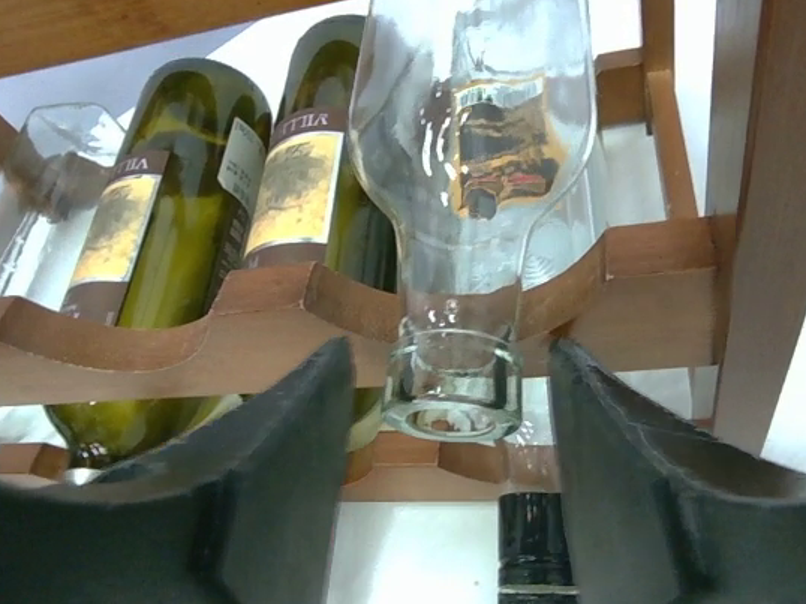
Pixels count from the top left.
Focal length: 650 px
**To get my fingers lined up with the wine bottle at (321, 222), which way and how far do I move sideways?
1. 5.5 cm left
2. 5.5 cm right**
1

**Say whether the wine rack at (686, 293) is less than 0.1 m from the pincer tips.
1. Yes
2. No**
1

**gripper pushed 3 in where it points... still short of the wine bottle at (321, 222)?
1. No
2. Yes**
2

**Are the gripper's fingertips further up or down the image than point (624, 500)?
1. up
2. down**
1

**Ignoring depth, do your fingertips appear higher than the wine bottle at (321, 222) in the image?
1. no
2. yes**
1

